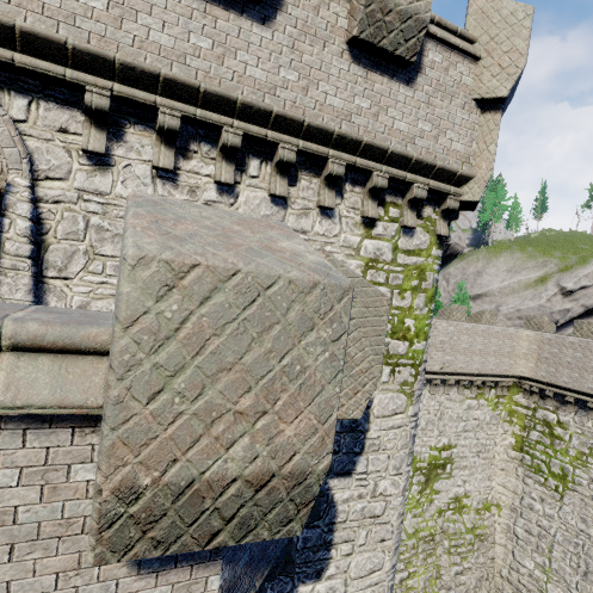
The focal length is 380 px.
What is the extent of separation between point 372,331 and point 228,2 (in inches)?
217

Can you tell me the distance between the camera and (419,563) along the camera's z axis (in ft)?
65.4

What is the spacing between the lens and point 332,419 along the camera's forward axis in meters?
2.39

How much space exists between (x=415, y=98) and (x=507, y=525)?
2463 cm

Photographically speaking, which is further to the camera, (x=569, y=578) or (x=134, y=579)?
(x=569, y=578)

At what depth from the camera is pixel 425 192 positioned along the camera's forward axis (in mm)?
8039

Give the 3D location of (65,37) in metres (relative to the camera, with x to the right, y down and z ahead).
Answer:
(-3.11, -3.46, 5.01)

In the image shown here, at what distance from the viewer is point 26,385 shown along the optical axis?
212 centimetres

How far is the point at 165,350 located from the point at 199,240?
0.71m

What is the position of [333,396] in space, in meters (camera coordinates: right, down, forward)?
(0.22, 0.63, 2.38)

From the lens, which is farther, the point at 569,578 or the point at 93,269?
the point at 569,578

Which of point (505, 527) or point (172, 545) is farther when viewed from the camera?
point (505, 527)

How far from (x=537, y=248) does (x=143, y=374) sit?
69957mm

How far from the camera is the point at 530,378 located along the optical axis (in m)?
22.0

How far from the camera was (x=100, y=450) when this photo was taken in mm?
1839

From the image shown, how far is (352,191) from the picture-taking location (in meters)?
7.65

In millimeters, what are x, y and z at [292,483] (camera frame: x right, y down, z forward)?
(-29, 1170, 2353)

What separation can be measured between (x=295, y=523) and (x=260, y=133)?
579 centimetres

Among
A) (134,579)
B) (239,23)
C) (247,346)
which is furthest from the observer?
(239,23)

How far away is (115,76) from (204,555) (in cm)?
608

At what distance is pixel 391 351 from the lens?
8.35 meters

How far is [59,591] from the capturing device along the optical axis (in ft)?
7.71

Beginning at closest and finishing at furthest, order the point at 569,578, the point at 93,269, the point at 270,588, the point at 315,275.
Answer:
1. the point at 315,275
2. the point at 93,269
3. the point at 270,588
4. the point at 569,578
